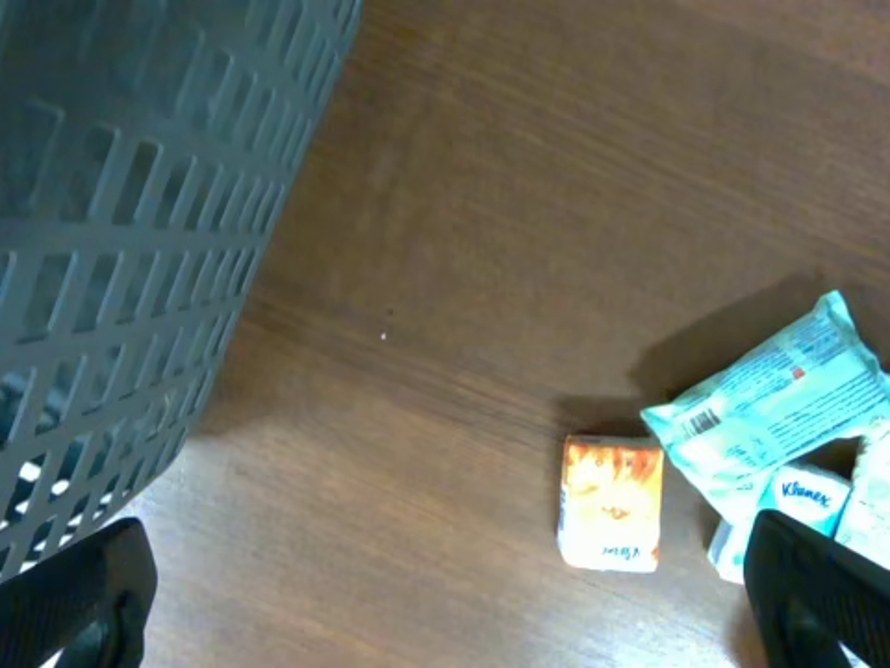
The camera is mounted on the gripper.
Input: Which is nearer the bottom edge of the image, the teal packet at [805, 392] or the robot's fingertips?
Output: The robot's fingertips are nearer the bottom of the image than the teal packet at [805, 392].
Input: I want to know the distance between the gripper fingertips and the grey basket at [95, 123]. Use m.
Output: I estimate 0.143m.
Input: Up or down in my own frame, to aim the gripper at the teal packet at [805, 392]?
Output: The gripper should go down.
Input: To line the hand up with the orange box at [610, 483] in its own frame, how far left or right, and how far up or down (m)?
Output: It's 0.089m to the right and 0.155m down in the gripper's frame.
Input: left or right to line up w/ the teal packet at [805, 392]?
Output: Right for the teal packet at [805, 392].
